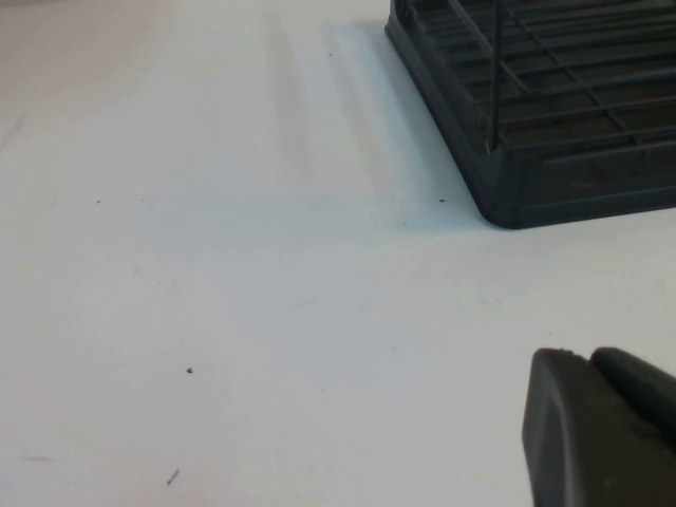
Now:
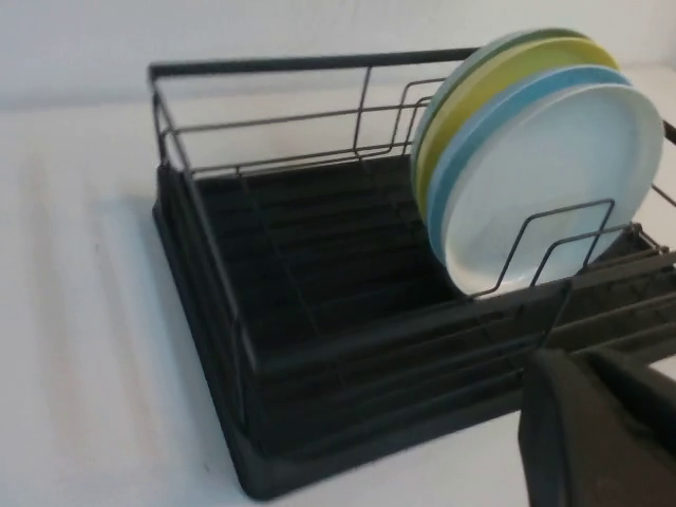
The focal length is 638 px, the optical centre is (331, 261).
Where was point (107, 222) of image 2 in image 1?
[339, 40]
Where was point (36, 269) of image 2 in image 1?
[274, 74]
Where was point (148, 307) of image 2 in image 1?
[380, 96]
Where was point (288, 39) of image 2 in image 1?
out of view
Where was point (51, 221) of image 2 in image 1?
[288, 42]
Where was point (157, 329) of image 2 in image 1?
[390, 110]
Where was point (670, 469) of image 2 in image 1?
on the gripper
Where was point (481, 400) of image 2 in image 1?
out of view
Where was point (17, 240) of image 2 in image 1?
[257, 55]
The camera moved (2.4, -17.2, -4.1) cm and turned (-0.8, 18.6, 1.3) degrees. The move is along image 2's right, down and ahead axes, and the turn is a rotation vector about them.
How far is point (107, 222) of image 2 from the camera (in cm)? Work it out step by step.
Same point in image 1: (339, 40)
Lens distortion: small
Without the rotation = (339, 40) rotated by (0.8, -18.6, -1.3) degrees = (119, 20)
Parallax in y = 20 − 222 = -202 px
Pixels from centre = 20 − 261 = -241 px
Depth = (focal length × move down − pixels from centre × move ahead) ÷ parallax = (638 × (-17.2) − (-241) × (-4.1)) ÷ (-202) = (-10973.6 − 988.1) ÷ (-202) = -11961.7 ÷ (-202) = 59.2 cm
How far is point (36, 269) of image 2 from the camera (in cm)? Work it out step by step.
Same point in image 1: (274, 74)
Lens distortion: small
Without the rotation = (274, 74) rotated by (0.8, -18.6, -1.3) degrees = (45, 51)
Parallax in y = 51 − 269 = -218 px
Pixels from centre = 51 − 261 = -210 px
Depth = (focal length × move down − pixels from centre × move ahead) ÷ parallax = (638 × (-17.2) − (-210) × (-4.1)) ÷ (-218) = (-10973.6 − 861) ÷ (-218) = -11834.6 ÷ (-218) = 54.3 cm
